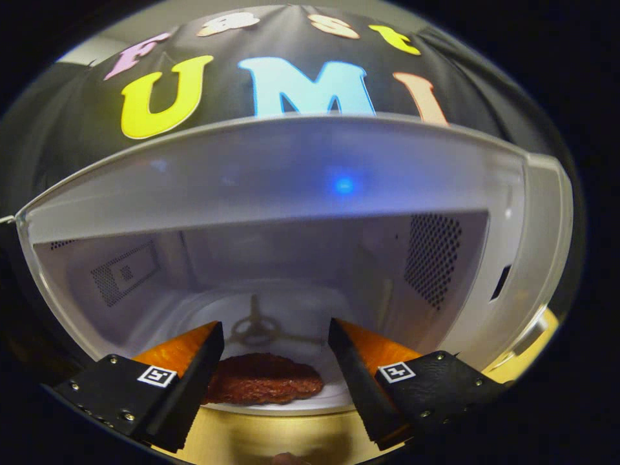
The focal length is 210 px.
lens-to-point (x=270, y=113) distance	392 millimeters.
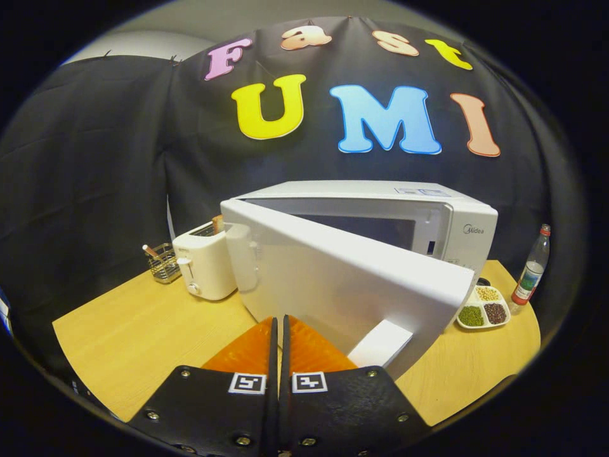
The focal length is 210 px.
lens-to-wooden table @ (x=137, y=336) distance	254 millimeters.
